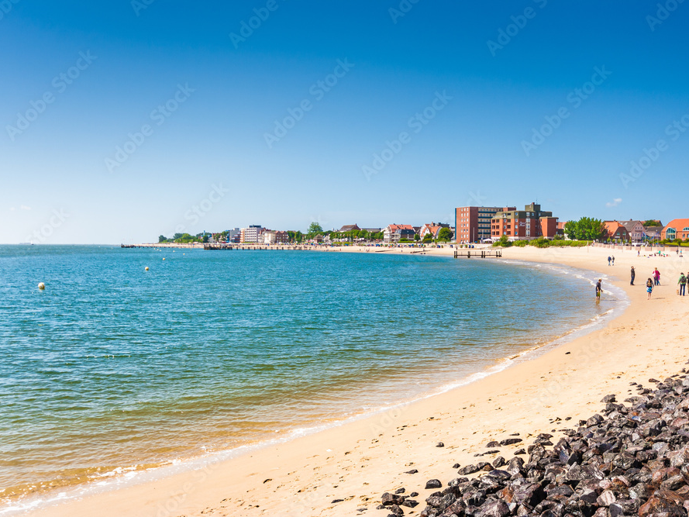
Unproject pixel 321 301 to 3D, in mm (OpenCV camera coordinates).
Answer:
(-2147, 4077, 41051)

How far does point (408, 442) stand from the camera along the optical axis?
33.8 ft

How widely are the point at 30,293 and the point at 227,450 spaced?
5311 centimetres

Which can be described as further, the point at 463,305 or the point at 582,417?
the point at 463,305

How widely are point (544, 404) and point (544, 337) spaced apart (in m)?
13.0

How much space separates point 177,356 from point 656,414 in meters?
19.1

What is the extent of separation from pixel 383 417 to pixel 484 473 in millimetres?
5952

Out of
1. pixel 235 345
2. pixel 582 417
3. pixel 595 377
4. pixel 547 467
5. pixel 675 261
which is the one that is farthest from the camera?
pixel 675 261

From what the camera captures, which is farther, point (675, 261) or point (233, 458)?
point (675, 261)

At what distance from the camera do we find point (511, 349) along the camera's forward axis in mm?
20991

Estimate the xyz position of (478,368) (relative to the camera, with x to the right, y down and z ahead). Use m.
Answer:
(5.52, 4.54, 17.96)

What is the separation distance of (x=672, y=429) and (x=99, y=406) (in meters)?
15.6

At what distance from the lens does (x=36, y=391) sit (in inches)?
646

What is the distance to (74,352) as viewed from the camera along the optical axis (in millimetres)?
22599

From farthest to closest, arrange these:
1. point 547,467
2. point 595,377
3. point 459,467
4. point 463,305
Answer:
point 463,305 → point 595,377 → point 459,467 → point 547,467

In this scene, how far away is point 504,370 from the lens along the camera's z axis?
675 inches

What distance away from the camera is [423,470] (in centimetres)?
816

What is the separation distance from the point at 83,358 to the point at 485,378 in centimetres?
1843

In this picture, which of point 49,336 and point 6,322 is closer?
point 49,336

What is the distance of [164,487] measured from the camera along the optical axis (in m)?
9.39

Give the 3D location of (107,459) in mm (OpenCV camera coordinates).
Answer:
(-5844, 4960, 10964)

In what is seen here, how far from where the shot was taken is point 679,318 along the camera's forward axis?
80.5 feet

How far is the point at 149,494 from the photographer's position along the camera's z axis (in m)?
9.14
